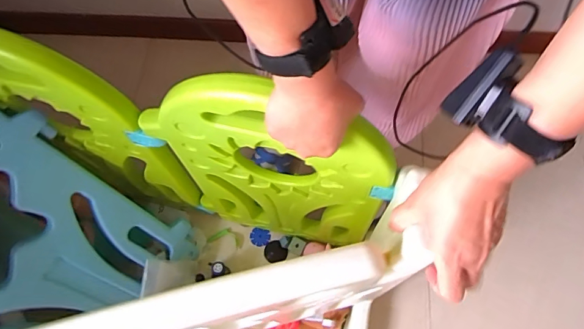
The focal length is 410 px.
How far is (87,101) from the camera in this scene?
0.540 m

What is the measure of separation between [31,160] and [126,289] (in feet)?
0.997

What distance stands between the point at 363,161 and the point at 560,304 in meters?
0.722

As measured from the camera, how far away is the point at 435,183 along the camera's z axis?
36.6 centimetres

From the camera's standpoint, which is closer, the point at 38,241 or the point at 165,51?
the point at 38,241

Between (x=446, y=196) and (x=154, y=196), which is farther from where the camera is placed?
(x=154, y=196)

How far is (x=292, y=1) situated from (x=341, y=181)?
1.090 ft

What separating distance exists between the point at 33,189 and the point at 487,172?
26.56 inches

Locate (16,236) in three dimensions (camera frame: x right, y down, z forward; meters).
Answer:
(-0.568, 0.148, 0.836)

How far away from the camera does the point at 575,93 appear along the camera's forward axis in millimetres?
262

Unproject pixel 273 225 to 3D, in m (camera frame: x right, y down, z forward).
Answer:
(-0.041, 0.139, 0.917)

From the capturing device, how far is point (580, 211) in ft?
3.309

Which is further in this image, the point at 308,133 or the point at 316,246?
the point at 316,246

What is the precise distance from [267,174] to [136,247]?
0.354 m

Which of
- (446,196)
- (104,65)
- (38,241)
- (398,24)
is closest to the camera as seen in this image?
(446,196)

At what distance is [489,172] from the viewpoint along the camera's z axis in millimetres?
327

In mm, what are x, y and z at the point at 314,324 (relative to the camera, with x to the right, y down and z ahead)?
(46, 331, 841)

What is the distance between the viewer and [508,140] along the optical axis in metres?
0.300

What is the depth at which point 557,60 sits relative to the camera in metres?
0.265

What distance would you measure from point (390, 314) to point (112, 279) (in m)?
0.579

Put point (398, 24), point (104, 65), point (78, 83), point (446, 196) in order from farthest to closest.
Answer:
point (104, 65) > point (398, 24) > point (78, 83) > point (446, 196)

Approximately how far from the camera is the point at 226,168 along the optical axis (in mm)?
651

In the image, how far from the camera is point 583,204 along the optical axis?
1.014 metres
